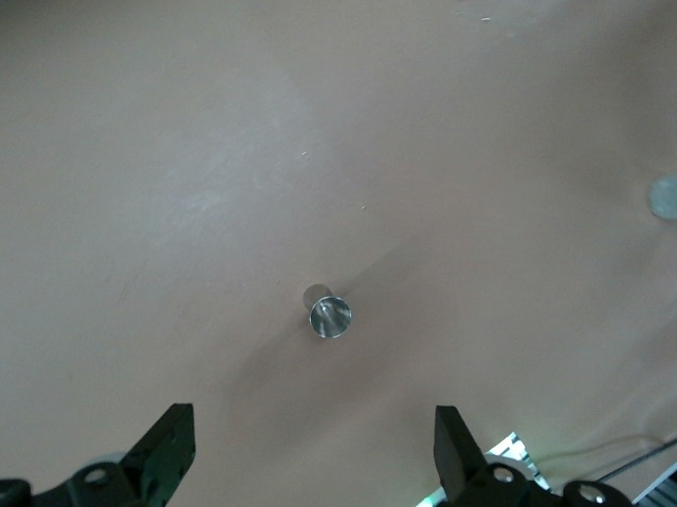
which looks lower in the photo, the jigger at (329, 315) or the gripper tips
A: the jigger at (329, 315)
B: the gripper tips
B
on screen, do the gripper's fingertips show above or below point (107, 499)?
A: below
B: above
B
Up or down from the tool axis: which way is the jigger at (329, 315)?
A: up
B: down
B
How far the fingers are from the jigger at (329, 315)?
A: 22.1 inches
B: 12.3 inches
B
